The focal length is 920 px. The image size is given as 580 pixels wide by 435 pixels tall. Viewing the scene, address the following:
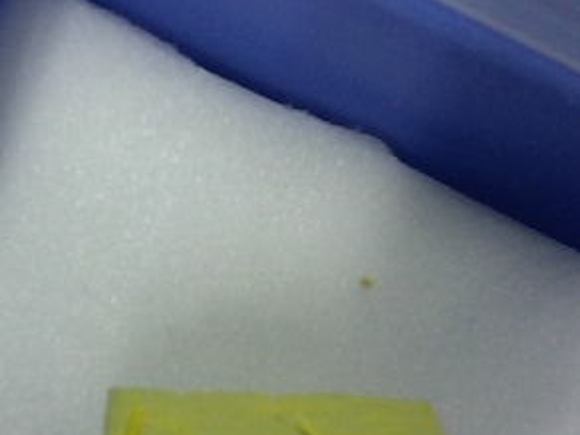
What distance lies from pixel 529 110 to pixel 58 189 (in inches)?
3.97

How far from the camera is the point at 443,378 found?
0.217m

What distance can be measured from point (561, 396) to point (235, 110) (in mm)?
101

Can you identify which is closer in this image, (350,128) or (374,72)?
(374,72)

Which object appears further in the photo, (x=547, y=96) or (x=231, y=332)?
(x=231, y=332)

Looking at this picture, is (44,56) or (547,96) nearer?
(547,96)

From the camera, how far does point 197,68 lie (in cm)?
20.7

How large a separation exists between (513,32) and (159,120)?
7.8cm

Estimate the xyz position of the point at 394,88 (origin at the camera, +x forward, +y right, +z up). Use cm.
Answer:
(19.1, 2.1, 2.6)

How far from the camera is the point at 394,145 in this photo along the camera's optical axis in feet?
0.698

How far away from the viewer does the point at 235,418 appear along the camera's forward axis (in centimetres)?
14.7

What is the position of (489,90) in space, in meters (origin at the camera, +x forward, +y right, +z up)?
(0.179, 0.037, 0.024)

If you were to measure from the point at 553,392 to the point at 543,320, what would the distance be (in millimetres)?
17

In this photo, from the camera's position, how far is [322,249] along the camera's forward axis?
21.2 centimetres

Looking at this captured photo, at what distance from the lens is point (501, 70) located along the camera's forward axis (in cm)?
17.1

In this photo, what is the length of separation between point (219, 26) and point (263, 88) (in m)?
0.022

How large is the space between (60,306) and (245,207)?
0.048 meters

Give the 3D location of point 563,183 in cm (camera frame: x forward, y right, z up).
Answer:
(20.0, 5.7, 0.7)

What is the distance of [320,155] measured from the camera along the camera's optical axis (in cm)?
20.9

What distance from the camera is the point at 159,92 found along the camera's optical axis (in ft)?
0.670

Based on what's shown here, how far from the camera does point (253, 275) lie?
210 millimetres
